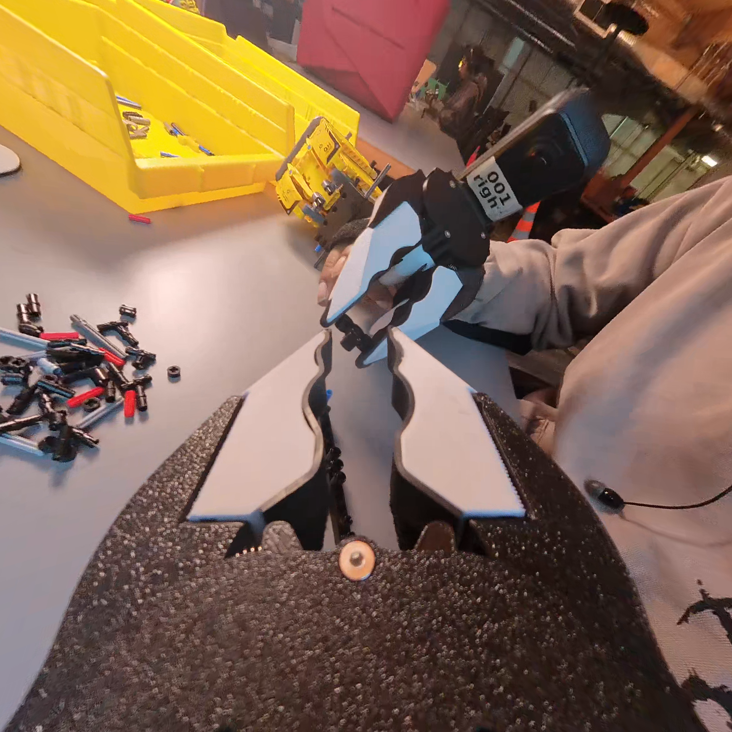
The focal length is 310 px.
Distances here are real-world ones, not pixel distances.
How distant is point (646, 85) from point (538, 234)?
3683 millimetres

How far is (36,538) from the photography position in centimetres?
12.7

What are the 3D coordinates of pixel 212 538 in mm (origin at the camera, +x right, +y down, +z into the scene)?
(-29, 33, 59)

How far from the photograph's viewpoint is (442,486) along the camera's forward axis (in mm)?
69

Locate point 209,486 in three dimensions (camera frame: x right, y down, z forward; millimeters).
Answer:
(-35, 27, 68)

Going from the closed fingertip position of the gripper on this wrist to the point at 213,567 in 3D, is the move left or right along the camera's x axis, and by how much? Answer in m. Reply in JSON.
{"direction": "left", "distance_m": 0.026}

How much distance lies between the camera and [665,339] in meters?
0.234

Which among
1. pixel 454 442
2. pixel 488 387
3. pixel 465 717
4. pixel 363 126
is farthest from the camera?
pixel 363 126

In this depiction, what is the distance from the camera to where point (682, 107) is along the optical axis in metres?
4.526

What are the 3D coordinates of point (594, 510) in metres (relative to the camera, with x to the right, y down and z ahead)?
(0.166, 0.105, 0.223)

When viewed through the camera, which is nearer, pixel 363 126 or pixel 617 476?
pixel 617 476

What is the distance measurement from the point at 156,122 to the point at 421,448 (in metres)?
0.566

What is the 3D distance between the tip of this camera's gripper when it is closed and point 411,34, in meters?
1.019

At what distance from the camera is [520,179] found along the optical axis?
19.5cm

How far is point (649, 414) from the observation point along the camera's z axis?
0.729 ft

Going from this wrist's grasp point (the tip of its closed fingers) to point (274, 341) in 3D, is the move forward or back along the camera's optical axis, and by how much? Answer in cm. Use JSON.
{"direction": "forward", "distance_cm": 10.1}

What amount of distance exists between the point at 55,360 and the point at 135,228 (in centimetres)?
15.7

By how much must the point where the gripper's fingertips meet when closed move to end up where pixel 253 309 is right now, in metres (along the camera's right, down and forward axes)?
(-0.098, -0.035, 0.116)

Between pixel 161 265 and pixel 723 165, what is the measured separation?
24.557 ft

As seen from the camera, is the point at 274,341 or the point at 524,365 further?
the point at 524,365

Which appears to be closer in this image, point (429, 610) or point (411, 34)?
point (429, 610)

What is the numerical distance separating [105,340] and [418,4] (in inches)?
40.97

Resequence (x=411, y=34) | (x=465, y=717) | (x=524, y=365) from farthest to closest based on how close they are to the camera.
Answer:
1. (x=411, y=34)
2. (x=524, y=365)
3. (x=465, y=717)

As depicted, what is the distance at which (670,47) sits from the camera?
4.231 metres

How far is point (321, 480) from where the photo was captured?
72 millimetres

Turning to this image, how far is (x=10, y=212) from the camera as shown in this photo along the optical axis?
0.227m

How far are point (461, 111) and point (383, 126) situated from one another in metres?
3.037
